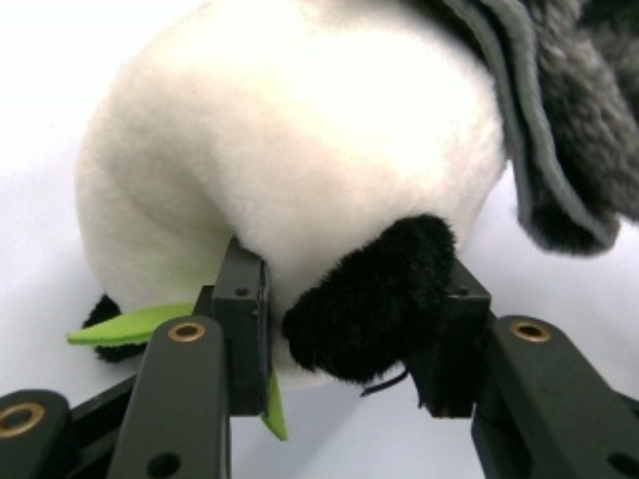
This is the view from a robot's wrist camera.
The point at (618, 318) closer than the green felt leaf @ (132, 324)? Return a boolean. false
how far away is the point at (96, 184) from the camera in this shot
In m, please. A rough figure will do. 0.10 metres
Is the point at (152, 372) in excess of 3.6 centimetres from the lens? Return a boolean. true
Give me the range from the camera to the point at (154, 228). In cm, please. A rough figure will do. 10 centimetres
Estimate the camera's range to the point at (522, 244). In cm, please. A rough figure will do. 31 centimetres
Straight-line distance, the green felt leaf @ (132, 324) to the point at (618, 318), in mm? 326 millimetres
